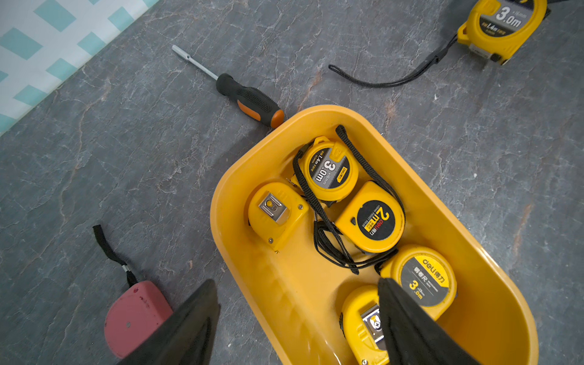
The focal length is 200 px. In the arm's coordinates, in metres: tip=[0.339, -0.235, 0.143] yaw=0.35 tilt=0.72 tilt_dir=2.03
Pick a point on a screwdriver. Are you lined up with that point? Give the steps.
Screwdriver: at (256, 104)
Spot straight below the gripper: (307, 257)
Offset right in the image ≈ -0.053 m
Offset up in the image ≈ 0.157 m
Image right, in the arm's axes = (cos(yaw), sin(yaw)) = (cos(0.35), sin(0.35)) = (0.939, 0.343)
Image up, in the arm's axes = (-sin(yaw), cos(yaw)) = (-0.343, 0.939)
Move = offset right × image right + offset up × image up = -0.053 × (0.939, 0.343) + 0.157 × (-0.343, 0.939) = (-0.104, 0.129) m
Goal = tip + move = (0.339, -0.235) + (-0.104, 0.129) = (0.235, -0.106) m
Length of the move = √((-0.104)² + 0.129²) = 0.166 m
Lined up (within 0.02 m)? 0.166 ≥ 0.02, so no
